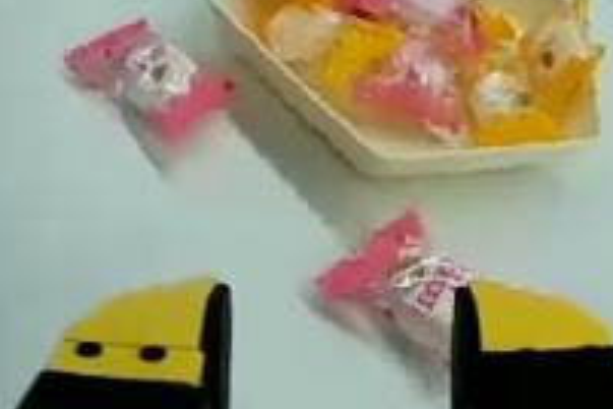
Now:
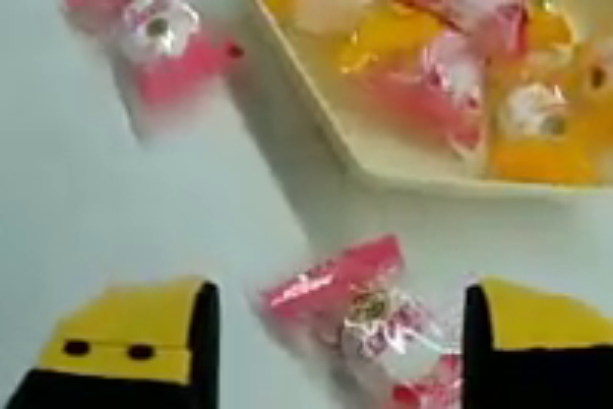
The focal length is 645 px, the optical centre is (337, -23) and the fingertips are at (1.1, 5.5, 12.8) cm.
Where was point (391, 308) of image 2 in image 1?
[429, 271]
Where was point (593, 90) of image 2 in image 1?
[545, 69]
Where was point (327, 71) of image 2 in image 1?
[323, 86]
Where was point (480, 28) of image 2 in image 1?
[437, 33]
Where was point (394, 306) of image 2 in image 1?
[432, 269]
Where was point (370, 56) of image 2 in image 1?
[353, 68]
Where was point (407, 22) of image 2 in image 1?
[374, 36]
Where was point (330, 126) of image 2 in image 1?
[339, 130]
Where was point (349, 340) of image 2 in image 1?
[398, 303]
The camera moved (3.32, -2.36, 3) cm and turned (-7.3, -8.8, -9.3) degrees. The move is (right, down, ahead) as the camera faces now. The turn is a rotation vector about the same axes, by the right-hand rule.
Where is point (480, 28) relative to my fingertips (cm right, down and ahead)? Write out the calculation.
In image 1: (437, 33)
Lens distortion: small
Corrected for the turn = (437, 33) rotated by (7.3, 8.8, 9.3) degrees = (537, -24)
Parallax in x = 537 - 480 = 57 px
Pixels from centre = 537 - 337 = 200 px
Depth = (focal length * move right - pixels from centre * move ahead) / parallax = (645 * 3.32 - 200 * 3) / 57 = (2141.4 - 600) / 57 = 1541.4 / 57 = 27.0 cm
Right of the camera = (x - centre x) * depth / focal length = (480 - 337) * 27.0 / 645 = 6.0 cm
Down from the camera = (y - centre y) * depth / focal length = (28 - (-23)) * 27.0 / 645 = 2.1 cm
From the fingertips = (right, down, depth) - fingertips = (6.0, 2.1, 27.0) - (1.1, 5.5, 12.8) = (4.9, -3.4, 14.2) cm
Between the fingers? no
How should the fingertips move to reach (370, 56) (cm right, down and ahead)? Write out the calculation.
In image 1: (353, 68)
Lens distortion: small
Corrected for the turn = (353, 68) rotated by (7.3, 8.8, 9.3) degrees = (444, -4)
Parallax in x = 444 - 370 = 74 px
Pixels from centre = 444 - 337 = 107 px
Depth = (focal length * move right - pixels from centre * move ahead) / parallax = (645 * 3.32 - 107 * 3) / 74 = (2141.4 - 321) / 74 = 1820.4 / 74 = 24.6 cm
Right of the camera = (x - centre x) * depth / focal length = (370 - 337) * 24.6 / 645 = 1.3 cm
Down from the camera = (y - centre y) * depth / focal length = (56 - (-23)) * 24.6 / 645 = 3.0 cm
From the fingertips = (right, down, depth) - fingertips = (1.3, 3.0, 24.6) - (1.1, 5.5, 12.8) = (0.2, -2.5, 11.8) cm
Between the fingers? no
